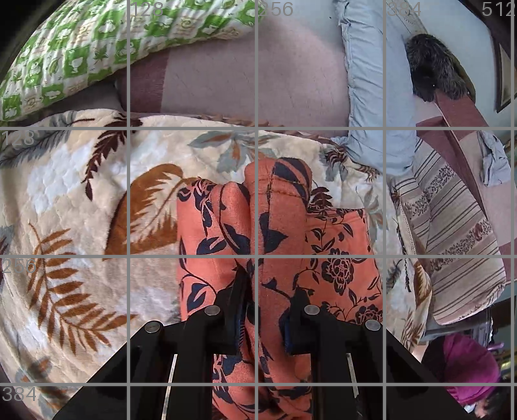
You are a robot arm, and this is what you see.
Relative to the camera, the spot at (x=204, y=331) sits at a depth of 6.5 centimeters.
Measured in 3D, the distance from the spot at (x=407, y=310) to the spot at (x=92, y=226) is 66.1 centimeters.
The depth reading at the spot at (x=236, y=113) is 41.3 centimeters.
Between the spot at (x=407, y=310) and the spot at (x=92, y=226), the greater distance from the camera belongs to the spot at (x=407, y=310).
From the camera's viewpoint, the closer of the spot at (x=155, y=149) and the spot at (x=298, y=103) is the spot at (x=155, y=149).
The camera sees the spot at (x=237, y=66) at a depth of 33.1 centimeters.
